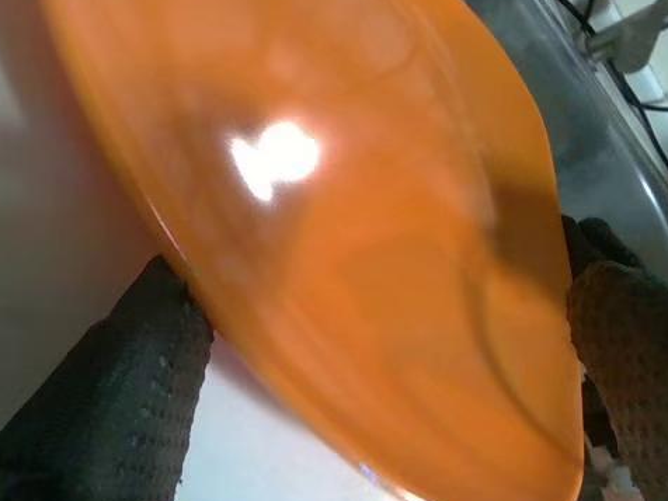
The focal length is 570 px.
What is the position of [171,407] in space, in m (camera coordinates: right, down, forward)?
(-0.021, 0.021, 0.075)

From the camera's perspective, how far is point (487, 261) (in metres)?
0.20

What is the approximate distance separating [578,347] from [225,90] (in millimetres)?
99

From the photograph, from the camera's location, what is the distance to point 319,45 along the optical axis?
18.3cm

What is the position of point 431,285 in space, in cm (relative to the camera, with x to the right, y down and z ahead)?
(3.0, 1.1, 17.5)

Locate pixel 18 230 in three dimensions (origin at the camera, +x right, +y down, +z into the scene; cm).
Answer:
(-5.9, -0.4, 10.5)

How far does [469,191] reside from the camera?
8.54 inches

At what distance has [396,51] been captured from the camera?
213 millimetres

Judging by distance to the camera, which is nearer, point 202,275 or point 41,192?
point 202,275

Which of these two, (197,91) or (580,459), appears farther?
(580,459)

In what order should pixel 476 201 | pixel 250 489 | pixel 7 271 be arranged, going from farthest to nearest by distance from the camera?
pixel 476 201
pixel 250 489
pixel 7 271

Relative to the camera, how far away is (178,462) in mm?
78

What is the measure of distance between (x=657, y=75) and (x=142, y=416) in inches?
28.08

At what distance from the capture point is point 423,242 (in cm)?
18.3

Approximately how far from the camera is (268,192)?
13.9cm

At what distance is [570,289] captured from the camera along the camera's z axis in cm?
10.2

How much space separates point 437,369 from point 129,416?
10.6cm

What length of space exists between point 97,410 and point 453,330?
12.6 centimetres

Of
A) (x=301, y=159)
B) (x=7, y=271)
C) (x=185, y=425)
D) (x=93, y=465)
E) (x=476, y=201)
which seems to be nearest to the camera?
(x=93, y=465)

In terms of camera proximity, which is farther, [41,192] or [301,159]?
[301,159]

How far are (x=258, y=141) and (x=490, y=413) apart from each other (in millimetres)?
98

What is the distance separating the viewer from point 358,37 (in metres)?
0.20

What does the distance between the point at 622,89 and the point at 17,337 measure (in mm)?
672
